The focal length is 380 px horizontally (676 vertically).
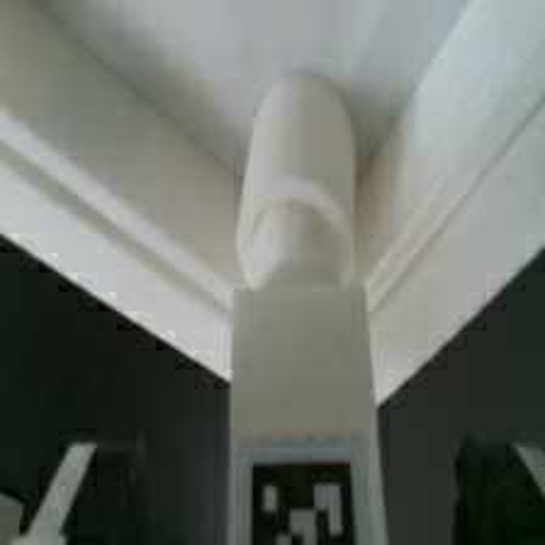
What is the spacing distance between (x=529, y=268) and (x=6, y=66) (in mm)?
171

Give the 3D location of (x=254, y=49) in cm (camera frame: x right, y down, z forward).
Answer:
(-0.6, -3.6, 11.2)

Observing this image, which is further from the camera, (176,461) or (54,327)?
(176,461)

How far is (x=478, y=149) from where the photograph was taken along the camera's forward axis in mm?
86

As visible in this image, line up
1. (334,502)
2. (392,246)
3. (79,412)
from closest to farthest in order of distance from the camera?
(334,502), (392,246), (79,412)

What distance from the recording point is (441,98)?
99 mm

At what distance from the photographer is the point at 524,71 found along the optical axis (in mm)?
76

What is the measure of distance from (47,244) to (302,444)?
0.092 meters

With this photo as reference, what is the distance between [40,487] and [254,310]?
0.312 metres

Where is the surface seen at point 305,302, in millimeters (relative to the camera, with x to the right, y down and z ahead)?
(7, 5, 89)

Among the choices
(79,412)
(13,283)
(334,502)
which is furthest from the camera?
(79,412)

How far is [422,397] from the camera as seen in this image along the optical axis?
18.4 cm

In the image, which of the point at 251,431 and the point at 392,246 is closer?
the point at 251,431

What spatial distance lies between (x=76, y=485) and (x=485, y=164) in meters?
0.094

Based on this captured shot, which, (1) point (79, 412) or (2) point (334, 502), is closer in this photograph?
(2) point (334, 502)

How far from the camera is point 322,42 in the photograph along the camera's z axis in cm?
10.8

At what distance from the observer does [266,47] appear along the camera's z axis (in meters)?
0.111

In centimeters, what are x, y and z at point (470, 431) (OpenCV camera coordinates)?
(9.7, 4.6, 19.3)

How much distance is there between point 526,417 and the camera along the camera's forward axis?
18.1 centimetres

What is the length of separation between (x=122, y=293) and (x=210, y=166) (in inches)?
1.48

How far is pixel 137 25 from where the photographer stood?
113mm

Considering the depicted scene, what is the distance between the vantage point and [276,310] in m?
0.088
